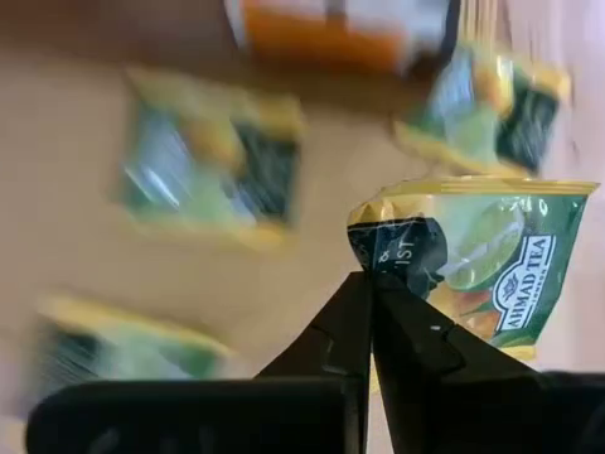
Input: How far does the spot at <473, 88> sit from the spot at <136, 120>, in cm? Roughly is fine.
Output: 16 cm
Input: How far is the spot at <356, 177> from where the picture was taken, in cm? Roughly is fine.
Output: 20 cm
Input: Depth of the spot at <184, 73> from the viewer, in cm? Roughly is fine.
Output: 19 cm
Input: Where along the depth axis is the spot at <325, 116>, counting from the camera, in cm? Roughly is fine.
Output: 20 cm
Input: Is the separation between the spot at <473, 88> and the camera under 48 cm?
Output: yep
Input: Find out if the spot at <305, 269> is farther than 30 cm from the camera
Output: nope
